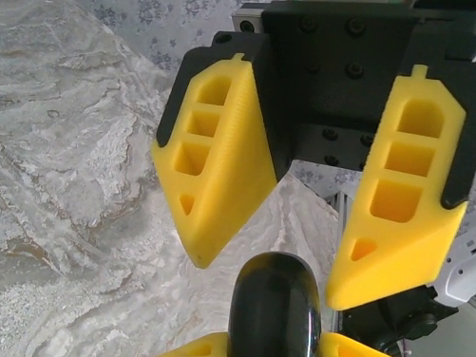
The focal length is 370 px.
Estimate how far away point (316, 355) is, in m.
0.074
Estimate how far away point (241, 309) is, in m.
0.076
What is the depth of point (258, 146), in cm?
13.4
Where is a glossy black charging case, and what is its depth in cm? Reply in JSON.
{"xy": [274, 340], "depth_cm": 7.1}
